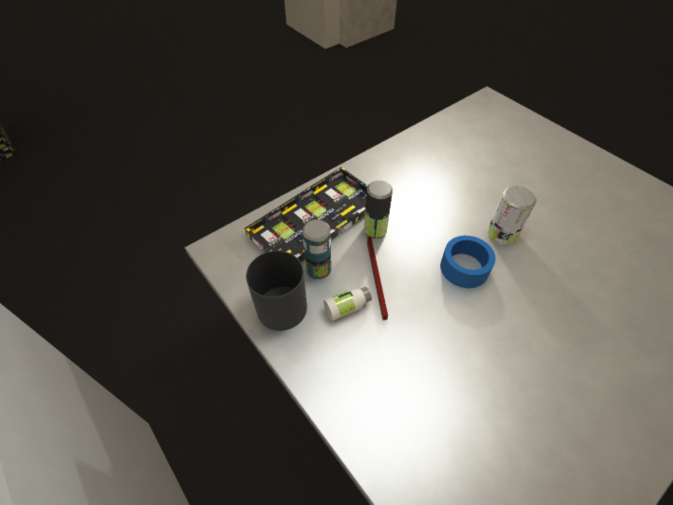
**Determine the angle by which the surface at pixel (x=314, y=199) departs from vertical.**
89°

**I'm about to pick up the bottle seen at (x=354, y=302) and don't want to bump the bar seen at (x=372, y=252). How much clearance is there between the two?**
17 millimetres

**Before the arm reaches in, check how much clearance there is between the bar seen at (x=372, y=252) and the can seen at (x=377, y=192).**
8 millimetres

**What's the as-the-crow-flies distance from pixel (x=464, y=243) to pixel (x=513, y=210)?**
116 millimetres

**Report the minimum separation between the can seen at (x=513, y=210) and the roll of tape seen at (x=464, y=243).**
54 millimetres

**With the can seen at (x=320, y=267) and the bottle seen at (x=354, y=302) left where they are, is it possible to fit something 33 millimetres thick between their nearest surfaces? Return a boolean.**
true

